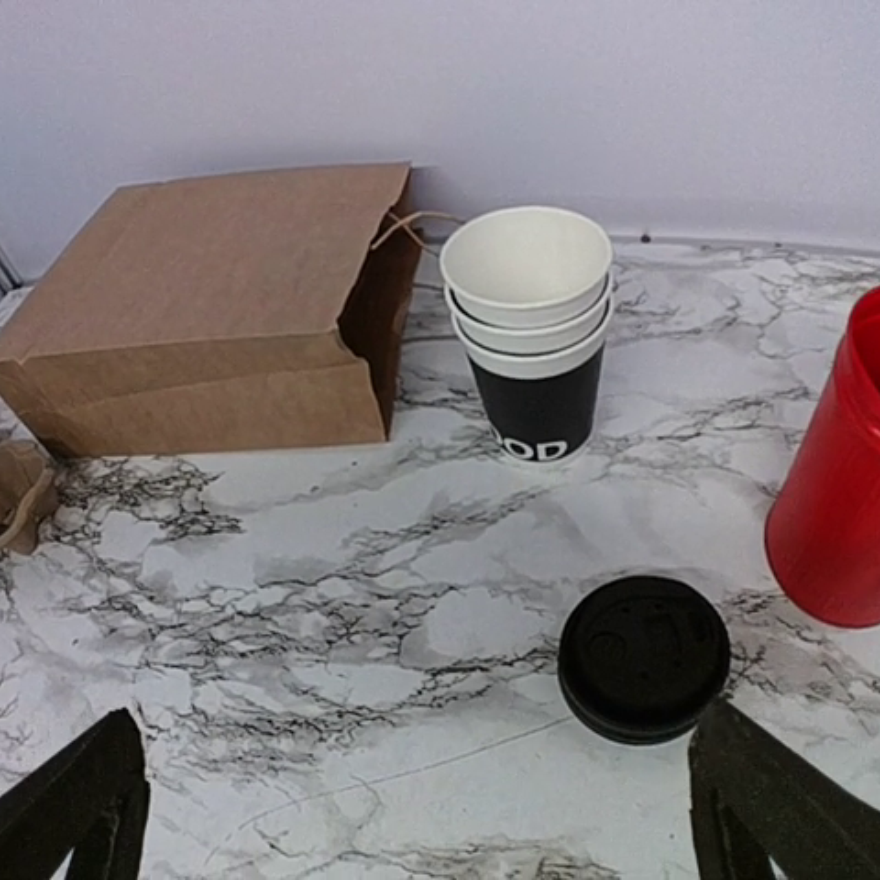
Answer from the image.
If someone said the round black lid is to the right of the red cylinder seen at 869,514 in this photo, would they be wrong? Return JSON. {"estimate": "yes"}
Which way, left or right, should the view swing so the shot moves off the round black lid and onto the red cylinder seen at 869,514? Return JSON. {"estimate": "right"}
